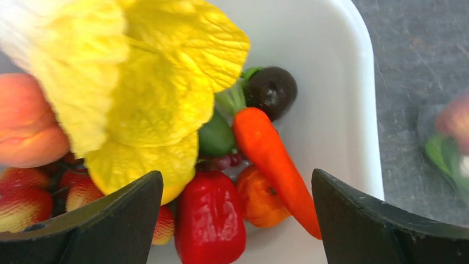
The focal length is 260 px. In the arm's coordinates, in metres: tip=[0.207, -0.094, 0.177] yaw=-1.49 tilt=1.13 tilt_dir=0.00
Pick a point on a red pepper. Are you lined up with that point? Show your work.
Red pepper: at (210, 233)
Going straight down, the gripper lands at: (221, 189)
Gap right in the image ≈ -0.009 m
Gap up in the image ≈ -0.038 m
Image right, in the arm's axes = (cos(yaw), sin(yaw)) = (cos(-1.49), sin(-1.49)) = (0.081, -0.997)
Image up, in the arm's axes = (-sin(yaw), cos(yaw)) = (0.997, 0.081)
Move = gap right × image right + gap up × image up = -0.009 × (0.081, -0.997) + (-0.038) × (0.997, 0.081) = (-0.039, 0.006) m
Target = tip + move = (0.207, -0.094) + (-0.039, 0.006) = (0.168, -0.088) m
Distance to move = √((-0.039)² + 0.006²) = 0.039 m
Lined up (within 0.02 m)? 0.039 ≥ 0.02, so no
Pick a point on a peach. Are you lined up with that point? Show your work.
Peach: at (24, 138)
Going straight down, the gripper lands at: (221, 189)
Gap right in the image ≈ -0.154 m
Gap up in the image ≈ 0.037 m
Image right, in the arm's axes = (cos(yaw), sin(yaw)) = (cos(-1.49), sin(-1.49)) = (0.081, -0.997)
Image up, in the arm's axes = (-sin(yaw), cos(yaw)) = (0.997, 0.081)
Move = gap right × image right + gap up × image up = -0.154 × (0.081, -0.997) + 0.037 × (0.997, 0.081) = (0.024, 0.157) m
Target = tip + move = (0.207, -0.094) + (0.024, 0.157) = (0.231, 0.063) m
Distance to move = √(0.024² + 0.157²) = 0.159 m
Lined up (within 0.02 m)? 0.159 ≥ 0.02, so no
